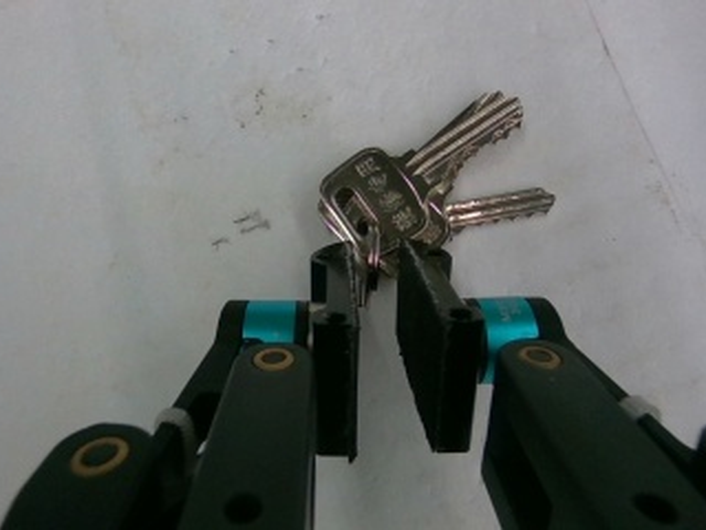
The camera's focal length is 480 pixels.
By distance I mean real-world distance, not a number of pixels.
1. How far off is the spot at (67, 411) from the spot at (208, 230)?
My estimate is 5.9 centimeters.
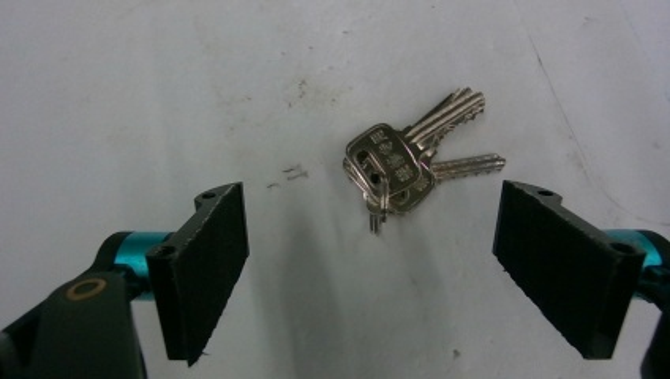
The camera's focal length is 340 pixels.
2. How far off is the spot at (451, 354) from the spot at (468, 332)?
My estimate is 0.9 centimeters.
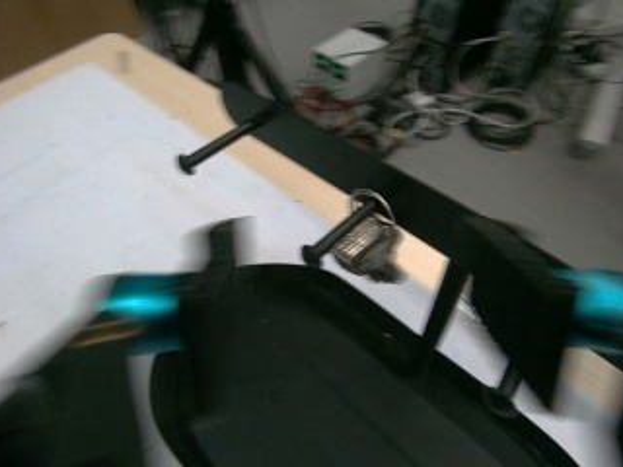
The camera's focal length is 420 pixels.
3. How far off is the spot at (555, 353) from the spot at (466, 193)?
My estimate is 135.8 centimeters.
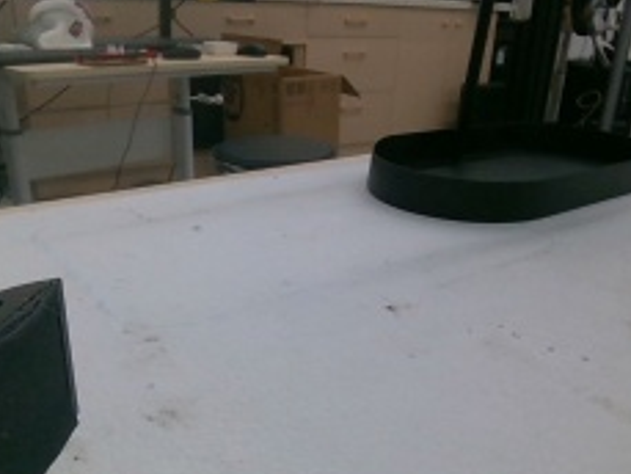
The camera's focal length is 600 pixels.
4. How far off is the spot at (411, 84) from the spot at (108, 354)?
My estimate is 263.5 centimeters.
